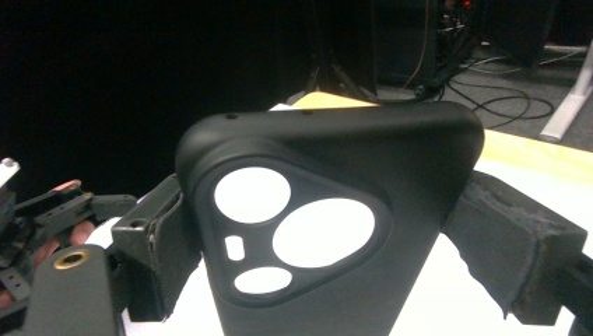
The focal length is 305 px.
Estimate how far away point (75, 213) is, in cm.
28.0
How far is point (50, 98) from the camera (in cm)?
79.6
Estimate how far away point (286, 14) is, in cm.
132.0
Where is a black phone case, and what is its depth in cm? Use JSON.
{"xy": [329, 231], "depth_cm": 8.4}
